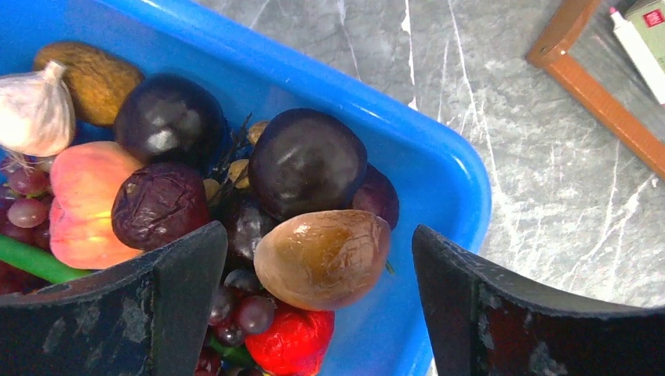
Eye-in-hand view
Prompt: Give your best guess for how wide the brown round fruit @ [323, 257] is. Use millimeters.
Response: The estimated width of the brown round fruit @ [323, 257] is 69 millimeters.

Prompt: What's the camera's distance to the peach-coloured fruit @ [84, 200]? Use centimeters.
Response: The depth of the peach-coloured fruit @ [84, 200] is 18.2 centimeters.

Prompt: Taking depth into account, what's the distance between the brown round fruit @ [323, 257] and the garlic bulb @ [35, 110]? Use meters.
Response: The brown round fruit @ [323, 257] and the garlic bulb @ [35, 110] are 0.174 meters apart.

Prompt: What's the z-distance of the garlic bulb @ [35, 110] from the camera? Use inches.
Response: The distance from the camera to the garlic bulb @ [35, 110] is 7.1 inches.

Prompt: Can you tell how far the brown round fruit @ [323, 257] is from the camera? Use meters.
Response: The distance from the camera to the brown round fruit @ [323, 257] is 0.161 meters.

